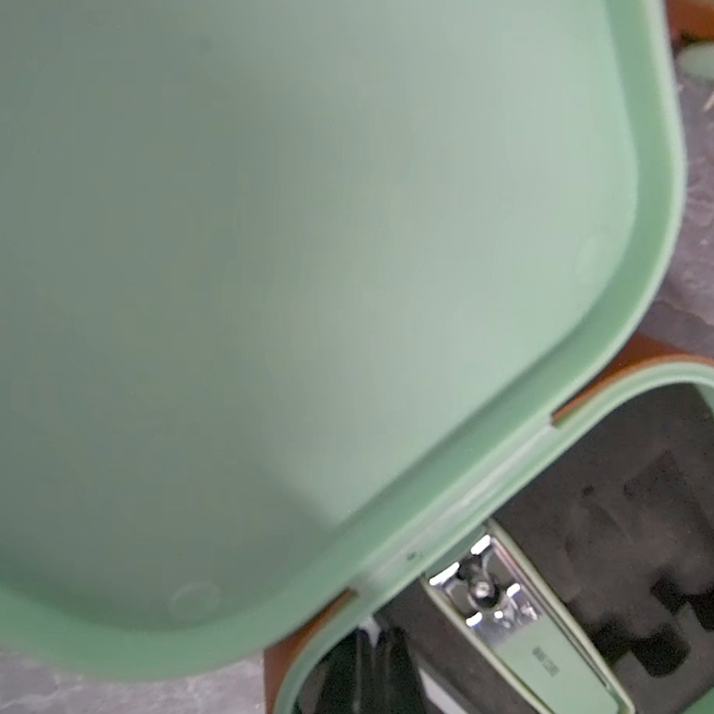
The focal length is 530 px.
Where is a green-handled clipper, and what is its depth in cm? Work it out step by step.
Pixel: (489, 591)
Edge pixels: (502, 674), (568, 613)
Size in pixels = √((568 − 502)² + (674 − 613)²) = 90 px
Actual size ≈ 1.9 cm
Distance = focal length × actual size ÷ size in pixels = 530 × 1.9 ÷ 90 = 11.2 cm
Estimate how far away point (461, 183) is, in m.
0.070
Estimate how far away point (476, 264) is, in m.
0.076
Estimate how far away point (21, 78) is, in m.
0.055
